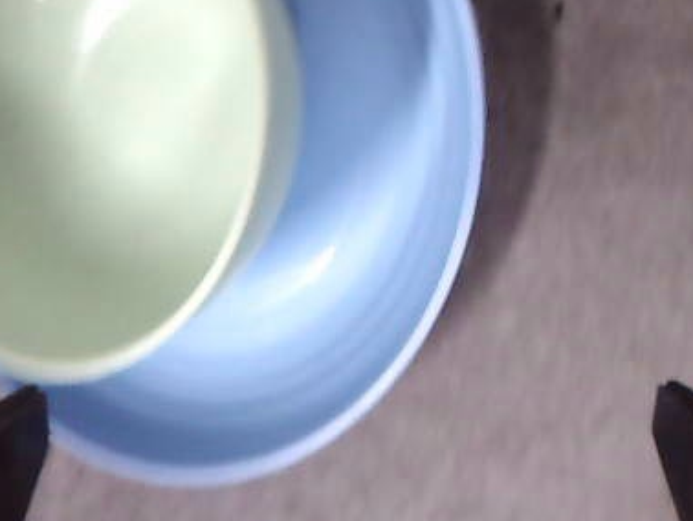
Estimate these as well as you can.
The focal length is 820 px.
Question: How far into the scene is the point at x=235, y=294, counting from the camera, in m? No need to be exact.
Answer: 0.26 m.

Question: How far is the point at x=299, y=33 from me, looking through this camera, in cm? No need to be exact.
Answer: 24 cm.

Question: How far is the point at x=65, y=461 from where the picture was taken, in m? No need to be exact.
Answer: 0.30 m.

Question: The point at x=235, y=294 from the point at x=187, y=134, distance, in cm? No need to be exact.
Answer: 5 cm.

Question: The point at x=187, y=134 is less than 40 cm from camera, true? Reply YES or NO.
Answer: YES.

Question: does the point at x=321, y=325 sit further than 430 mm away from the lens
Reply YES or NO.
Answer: NO.

